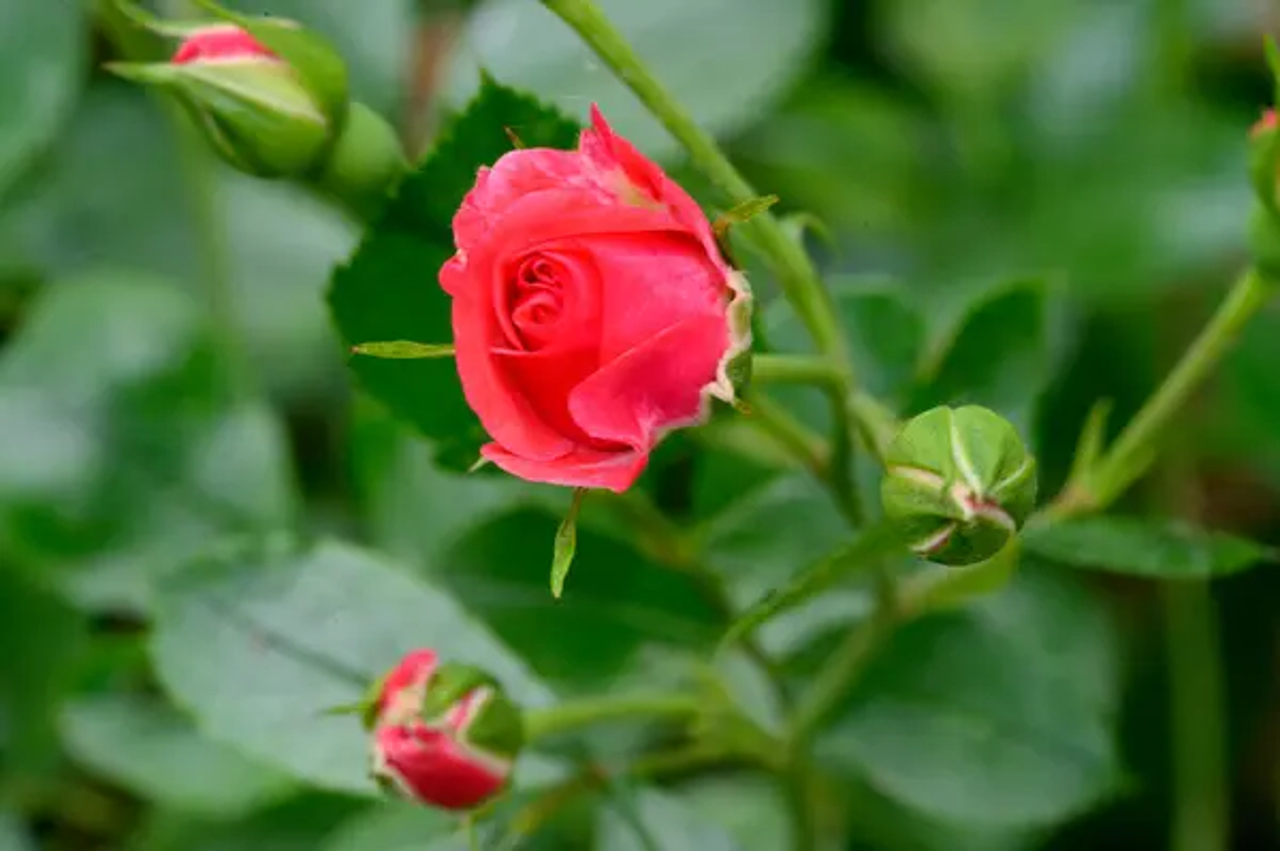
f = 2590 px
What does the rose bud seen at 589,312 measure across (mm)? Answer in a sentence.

I'd put it at 32 mm.

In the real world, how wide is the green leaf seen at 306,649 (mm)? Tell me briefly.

34 mm

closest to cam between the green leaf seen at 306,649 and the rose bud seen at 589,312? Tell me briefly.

Should be the rose bud.

